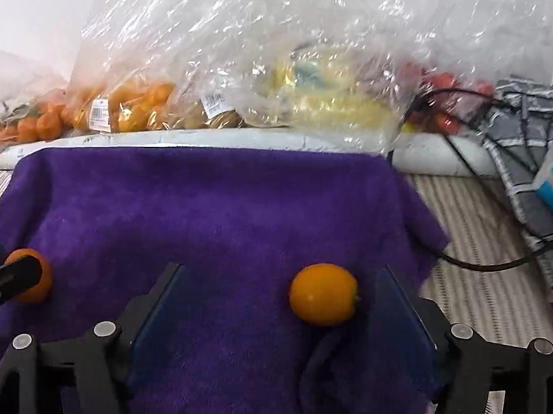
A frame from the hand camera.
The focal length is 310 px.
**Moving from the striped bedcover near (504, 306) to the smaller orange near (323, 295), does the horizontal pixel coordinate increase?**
no

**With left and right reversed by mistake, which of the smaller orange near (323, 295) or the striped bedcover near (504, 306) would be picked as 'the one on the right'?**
the smaller orange

